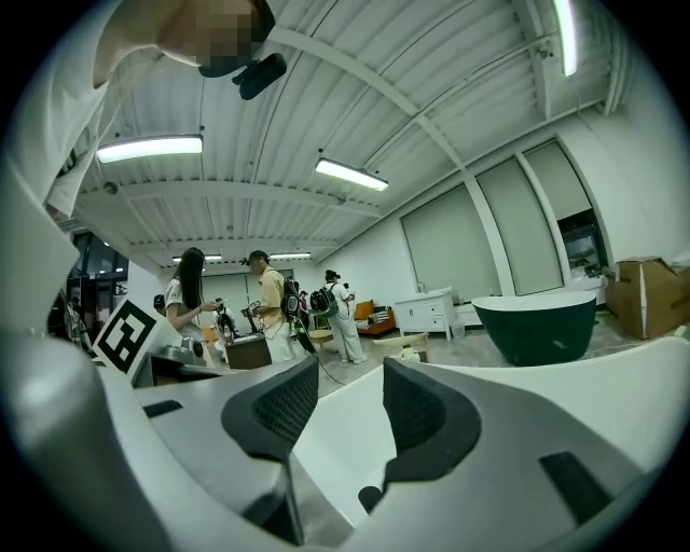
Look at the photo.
which farther the spot at pixel (318, 183) or the spot at pixel (391, 315): The spot at pixel (391, 315).
further back: the spot at pixel (383, 224) or the spot at pixel (472, 343): The spot at pixel (383, 224).
the spot at pixel (292, 231) depth (from camera): 3.80 metres.
distance from the spot at pixel (318, 183) to the spot at pixel (398, 268): 2.45 metres.
